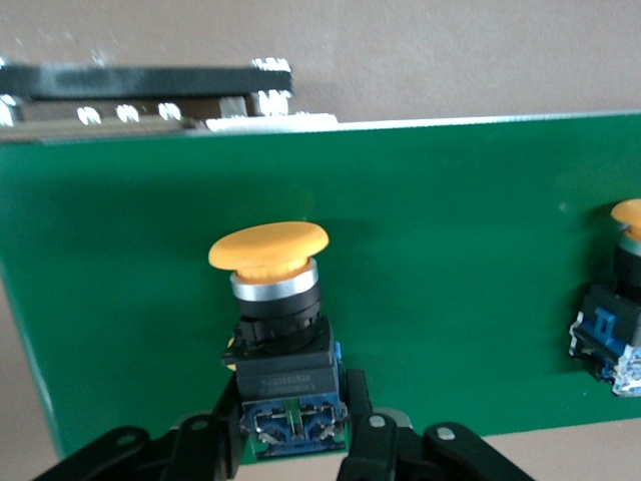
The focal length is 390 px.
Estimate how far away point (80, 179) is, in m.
0.14
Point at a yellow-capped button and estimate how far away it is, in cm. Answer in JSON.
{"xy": [267, 253], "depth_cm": 11.6}
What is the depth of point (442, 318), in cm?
16.7
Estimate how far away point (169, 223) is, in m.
0.14
